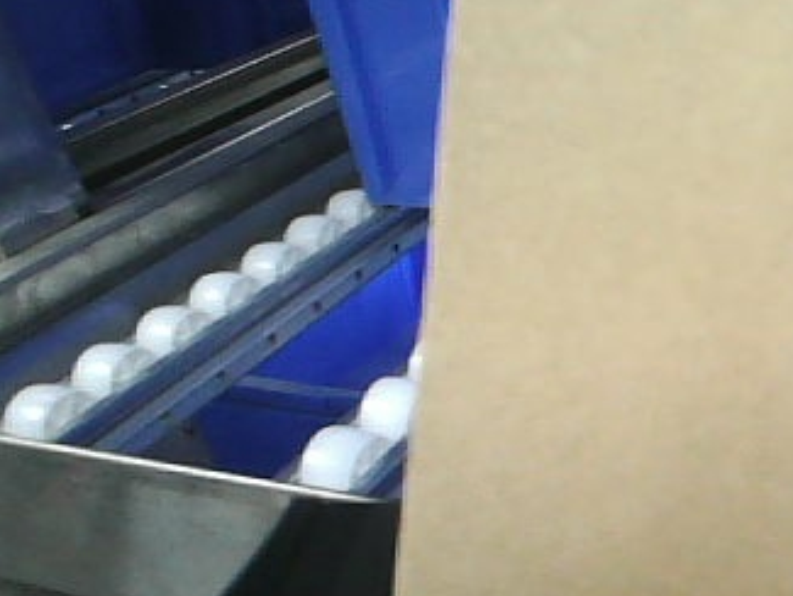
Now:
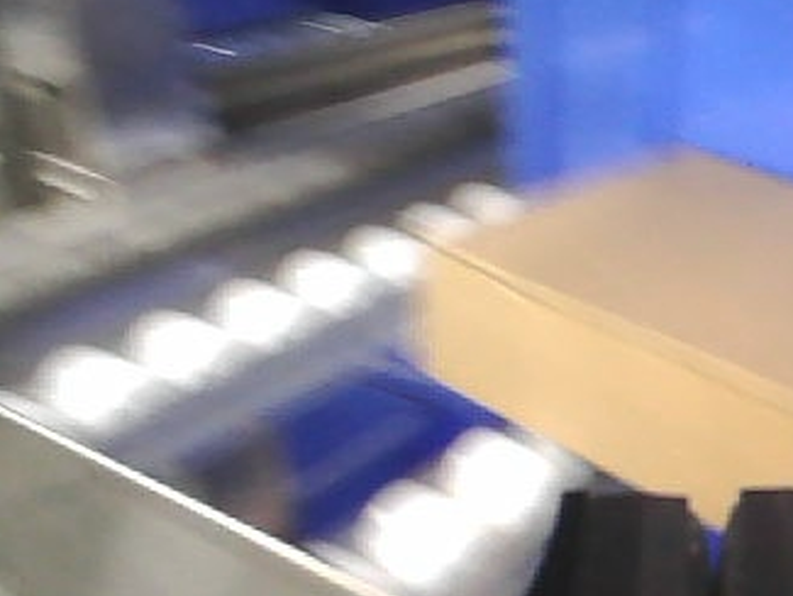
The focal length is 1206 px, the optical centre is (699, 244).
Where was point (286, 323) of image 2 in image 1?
[187, 330]
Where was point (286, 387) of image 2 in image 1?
[199, 381]
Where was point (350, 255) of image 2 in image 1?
[230, 268]
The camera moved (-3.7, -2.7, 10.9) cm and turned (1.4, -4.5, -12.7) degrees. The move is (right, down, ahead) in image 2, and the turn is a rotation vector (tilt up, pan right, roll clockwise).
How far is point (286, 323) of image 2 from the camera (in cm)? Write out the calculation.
In image 1: (187, 330)
Lens distortion: small
With the camera's turn undone = (187, 330) rotated by (-1.4, 4.5, 12.7) degrees = (285, 255)
Parallax in y = 255 − 323 = -68 px
Pixels from centre = 255 − 244 = 11 px
Depth = (focal length × move down − pixels from centre × move ahead) ÷ parallax = (1206 × (-2.7) − 11 × 10.9) ÷ (-68) = (-3256.2 − 119.9) ÷ (-68) = -3376.1 ÷ (-68) = 49.6 cm
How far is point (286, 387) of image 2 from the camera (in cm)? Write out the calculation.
In image 1: (199, 381)
Lens distortion: small
With the camera's turn undone = (199, 381) rotated by (-1.4, 4.5, 12.7) degrees = (285, 306)
Parallax in y = 306 − 387 = -81 px
Pixels from centre = 306 − 244 = 62 px
Depth = (focal length × move down − pixels from centre × move ahead) ÷ parallax = (1206 × (-2.7) − 62 × 10.9) ÷ (-81) = (-3256.2 − 675.8) ÷ (-81) = -3932 ÷ (-81) = 48.5 cm
